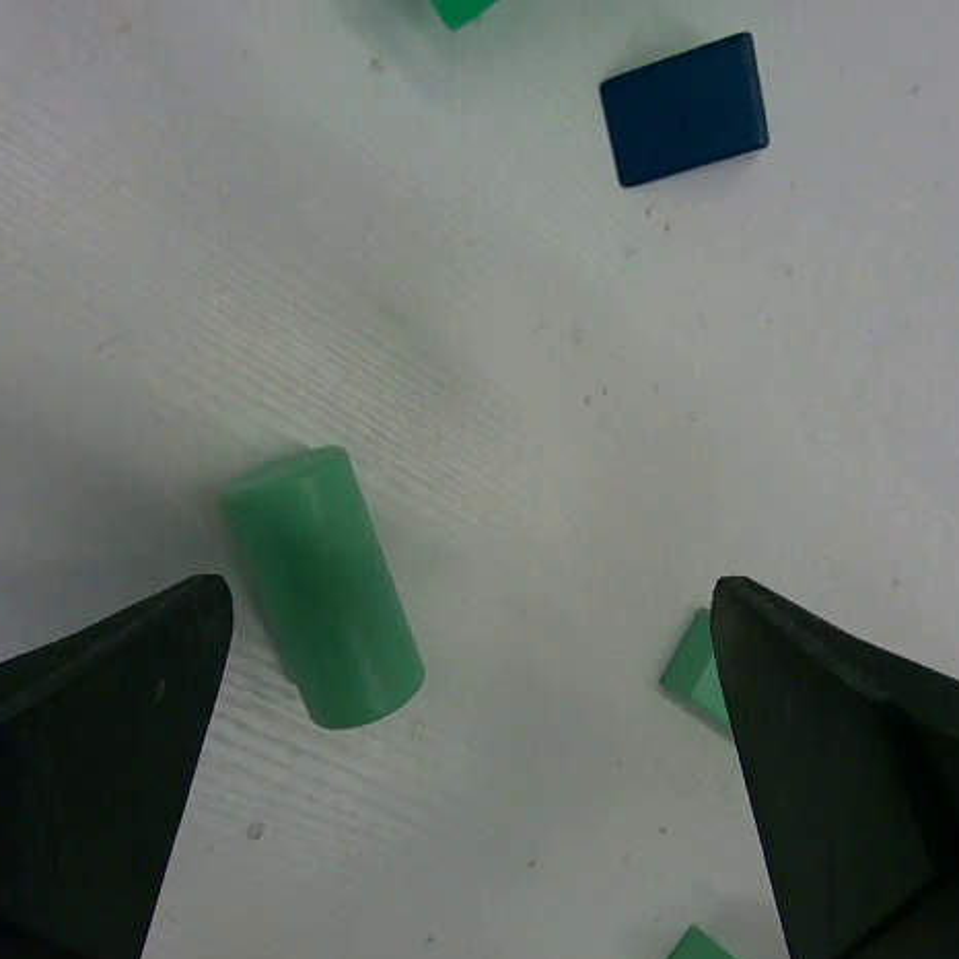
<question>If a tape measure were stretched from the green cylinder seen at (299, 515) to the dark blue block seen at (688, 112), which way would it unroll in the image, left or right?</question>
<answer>right</answer>
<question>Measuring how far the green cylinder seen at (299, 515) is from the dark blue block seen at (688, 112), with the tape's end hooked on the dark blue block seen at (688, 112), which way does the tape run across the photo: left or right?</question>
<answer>left</answer>
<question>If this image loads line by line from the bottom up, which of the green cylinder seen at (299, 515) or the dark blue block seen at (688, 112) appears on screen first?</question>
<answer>the green cylinder</answer>
